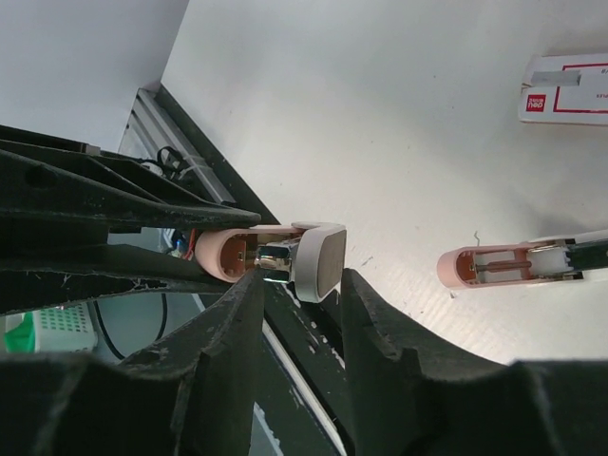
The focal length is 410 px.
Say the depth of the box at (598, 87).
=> Around 21.7 centimeters.
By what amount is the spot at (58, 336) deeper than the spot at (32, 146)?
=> It's 54.1 centimeters farther away.
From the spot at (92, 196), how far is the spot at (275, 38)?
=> That's roughly 37.4 centimeters.
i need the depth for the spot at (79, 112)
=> Estimated at 69.3 centimeters.
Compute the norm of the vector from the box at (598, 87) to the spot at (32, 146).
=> Estimated: 27.3 centimeters.
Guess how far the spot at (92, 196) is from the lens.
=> It's 14.3 centimeters away.
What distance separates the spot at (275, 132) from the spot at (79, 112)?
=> roughly 44.3 centimeters
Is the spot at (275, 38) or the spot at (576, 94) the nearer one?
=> The spot at (576, 94) is nearer the lens.
